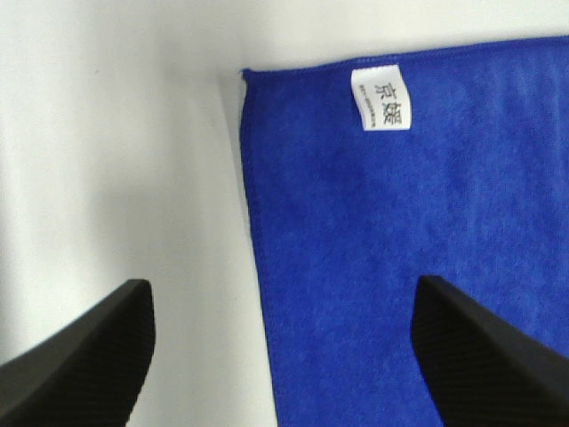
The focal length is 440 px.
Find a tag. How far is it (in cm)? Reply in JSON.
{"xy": [380, 98], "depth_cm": 21.3}
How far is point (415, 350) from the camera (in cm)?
12.0
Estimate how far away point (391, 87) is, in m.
0.217
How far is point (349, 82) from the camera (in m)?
0.219
